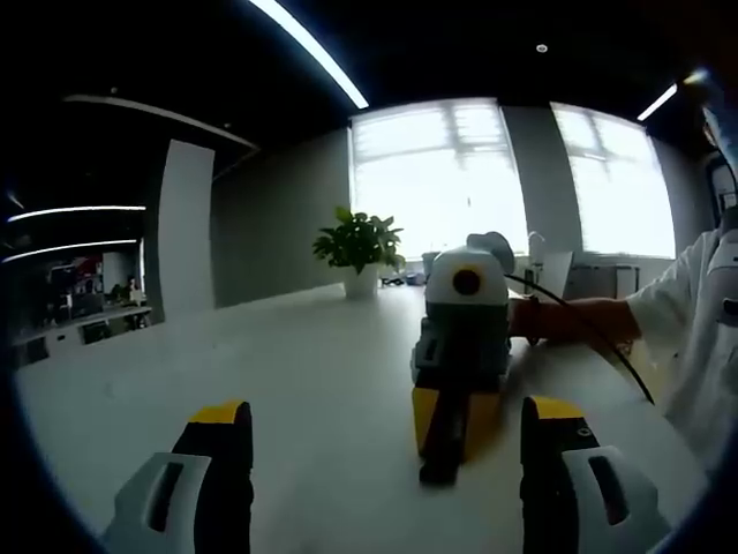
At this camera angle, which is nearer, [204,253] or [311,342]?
[311,342]

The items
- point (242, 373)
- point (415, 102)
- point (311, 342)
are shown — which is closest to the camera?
point (242, 373)

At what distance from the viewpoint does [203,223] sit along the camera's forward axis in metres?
2.250

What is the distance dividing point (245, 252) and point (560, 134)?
4.112 m

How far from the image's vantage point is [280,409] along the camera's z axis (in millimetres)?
205

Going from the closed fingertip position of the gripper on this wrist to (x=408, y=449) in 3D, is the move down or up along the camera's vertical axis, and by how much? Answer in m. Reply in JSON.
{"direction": "down", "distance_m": 0.063}

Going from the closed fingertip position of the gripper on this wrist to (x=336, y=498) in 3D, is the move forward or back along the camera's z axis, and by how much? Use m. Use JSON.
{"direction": "back", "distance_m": 0.021}

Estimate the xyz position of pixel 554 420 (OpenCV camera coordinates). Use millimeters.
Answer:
(66, 49, 65)

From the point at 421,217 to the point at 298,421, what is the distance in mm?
2319

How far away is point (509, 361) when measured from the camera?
0.585 ft

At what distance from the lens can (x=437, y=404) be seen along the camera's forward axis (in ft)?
0.529

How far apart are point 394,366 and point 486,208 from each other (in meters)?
2.206

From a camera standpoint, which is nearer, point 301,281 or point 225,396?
point 225,396

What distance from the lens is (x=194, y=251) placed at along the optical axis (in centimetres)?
217.2

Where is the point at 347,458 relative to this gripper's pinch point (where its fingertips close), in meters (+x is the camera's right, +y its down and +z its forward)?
(-0.020, 0.067, 0.017)

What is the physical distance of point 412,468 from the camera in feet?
0.420

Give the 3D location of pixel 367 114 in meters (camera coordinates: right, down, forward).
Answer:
(-0.140, -1.997, 2.273)

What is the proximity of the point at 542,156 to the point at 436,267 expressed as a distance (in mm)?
2552

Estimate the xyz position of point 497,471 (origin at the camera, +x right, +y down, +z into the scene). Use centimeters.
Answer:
(7.4, 11.4, 10.9)

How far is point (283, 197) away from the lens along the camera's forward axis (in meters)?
2.692

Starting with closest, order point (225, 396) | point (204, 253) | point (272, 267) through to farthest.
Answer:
1. point (225, 396)
2. point (204, 253)
3. point (272, 267)

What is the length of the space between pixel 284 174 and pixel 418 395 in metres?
3.159

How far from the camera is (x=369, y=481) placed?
0.118 metres

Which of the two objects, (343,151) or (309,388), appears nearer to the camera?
(309,388)

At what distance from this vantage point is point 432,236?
2285 millimetres

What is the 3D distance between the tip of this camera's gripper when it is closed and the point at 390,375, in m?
0.160

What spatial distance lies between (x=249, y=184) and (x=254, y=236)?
0.777 metres
